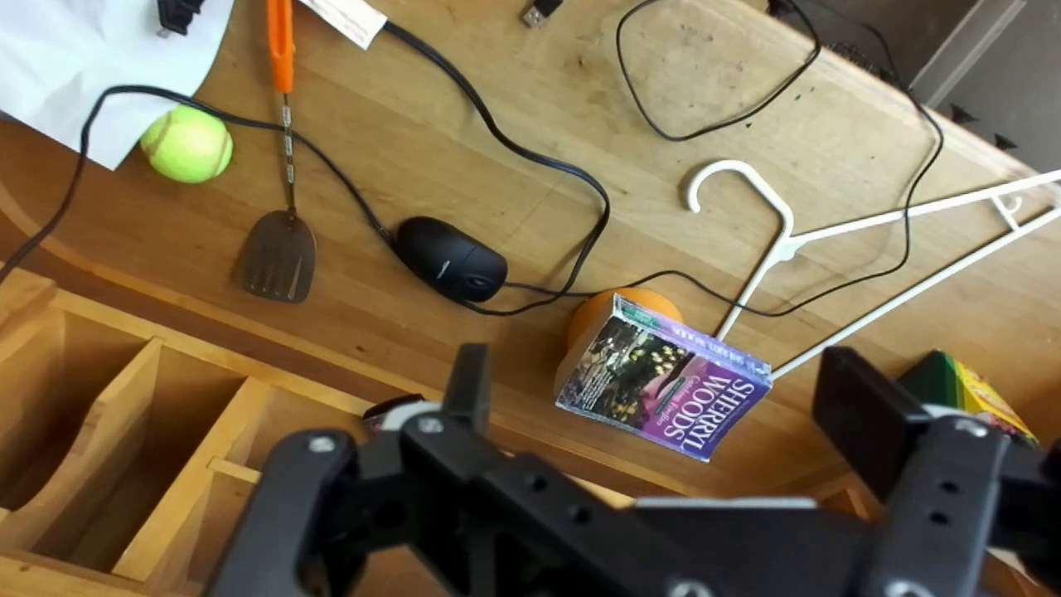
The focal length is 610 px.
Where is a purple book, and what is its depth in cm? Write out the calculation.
Location: (650, 378)
Edge pixels: (575, 345), (738, 418)
Size in pixels = sqrt((738 - 575)^2 + (418 - 345)^2) = 179 px
Real size ≈ 17.2 cm
Distance from the camera = focal length * real size / size in pixels = 610 * 17.2 / 179 = 58.6 cm
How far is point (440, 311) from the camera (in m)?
0.613
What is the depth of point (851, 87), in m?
0.474
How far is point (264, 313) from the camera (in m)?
0.625
